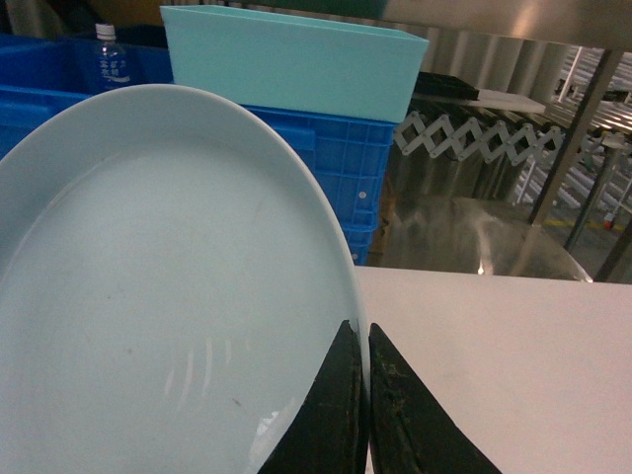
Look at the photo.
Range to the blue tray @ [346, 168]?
55.9 centimeters.
